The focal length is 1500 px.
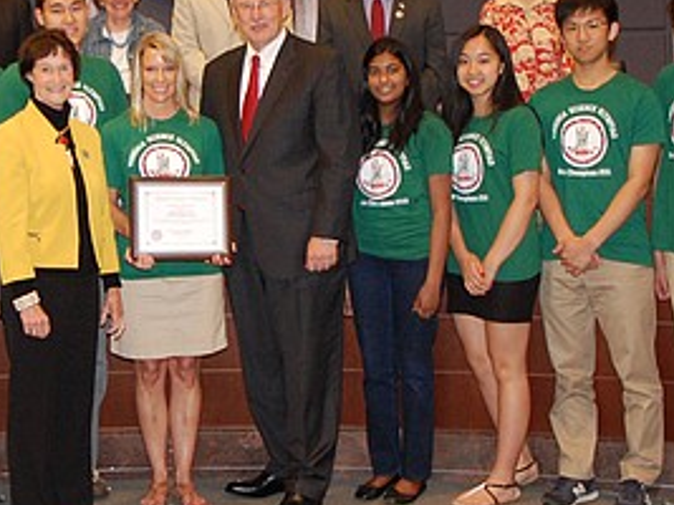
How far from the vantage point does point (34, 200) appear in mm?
4729

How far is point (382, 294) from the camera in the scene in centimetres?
538

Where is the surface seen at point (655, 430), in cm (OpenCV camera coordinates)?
(109, 61, 529)

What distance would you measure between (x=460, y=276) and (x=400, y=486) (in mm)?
783

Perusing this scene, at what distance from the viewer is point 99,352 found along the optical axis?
5505 mm

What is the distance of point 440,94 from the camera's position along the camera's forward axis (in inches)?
221

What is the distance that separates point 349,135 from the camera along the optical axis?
5.11m

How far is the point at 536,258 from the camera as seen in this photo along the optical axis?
531cm

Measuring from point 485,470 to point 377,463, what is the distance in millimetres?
560

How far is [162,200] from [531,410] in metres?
1.72

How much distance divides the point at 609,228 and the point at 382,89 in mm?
910

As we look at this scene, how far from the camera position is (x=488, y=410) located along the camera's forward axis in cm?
569

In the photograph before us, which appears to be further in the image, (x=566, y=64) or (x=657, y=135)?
(x=566, y=64)

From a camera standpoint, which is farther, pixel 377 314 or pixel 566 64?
pixel 566 64

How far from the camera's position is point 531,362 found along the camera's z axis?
19.1 ft

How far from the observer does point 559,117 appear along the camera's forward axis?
526 centimetres

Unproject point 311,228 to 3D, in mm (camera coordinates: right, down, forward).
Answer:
(-87, -82, 5127)

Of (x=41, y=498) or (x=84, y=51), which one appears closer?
(x=41, y=498)

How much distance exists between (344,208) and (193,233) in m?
0.53

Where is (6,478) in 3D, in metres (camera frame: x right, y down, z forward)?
(-1.30, 0.89, 5.86)

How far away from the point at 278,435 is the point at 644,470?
126 centimetres
